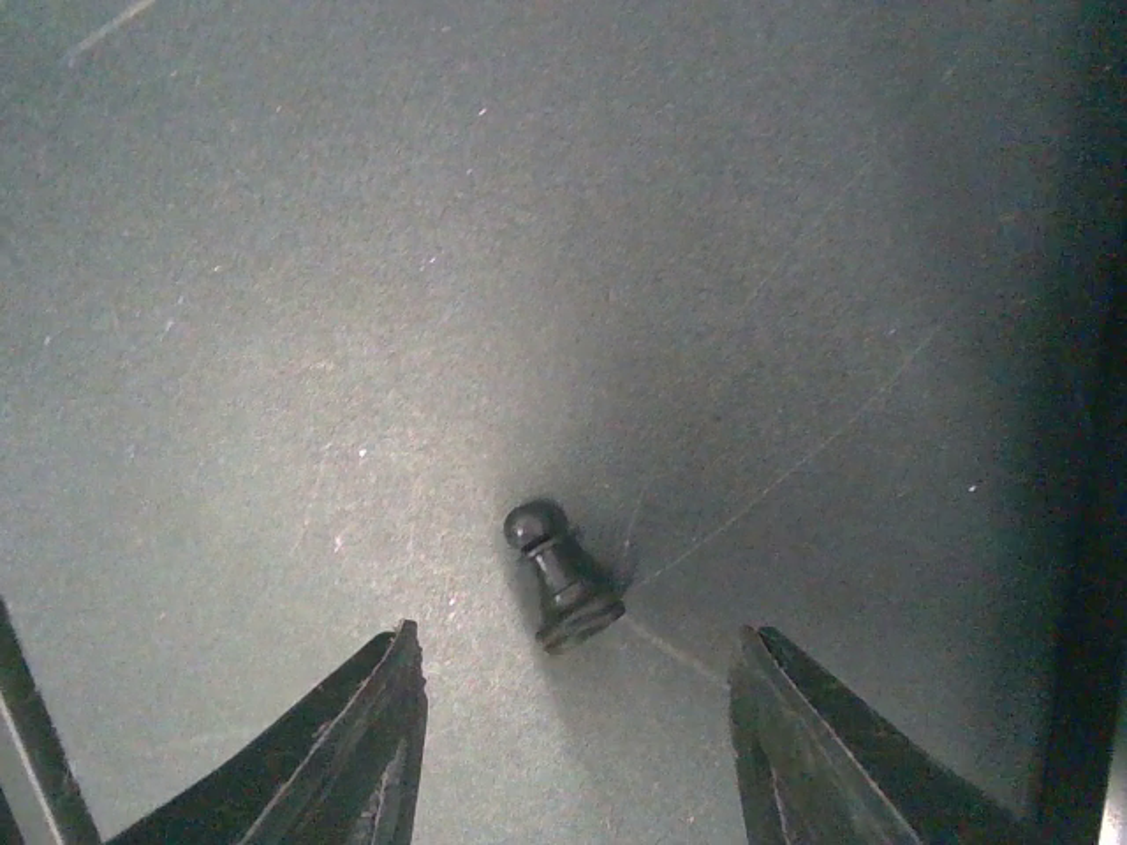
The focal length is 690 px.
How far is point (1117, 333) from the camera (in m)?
0.10
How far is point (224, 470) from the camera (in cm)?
12.7
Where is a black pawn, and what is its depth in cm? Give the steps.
Pixel: (581, 602)
Opposite edges: (511, 513), (589, 636)
Apparent size = √((589 - 511)² + (636 - 513)²) = 146 px
True size ≈ 2.4 cm
Depth = focal length × true size / apparent size = 690 × 2.4 / 146 = 11.3 cm
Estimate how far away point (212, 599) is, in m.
0.13
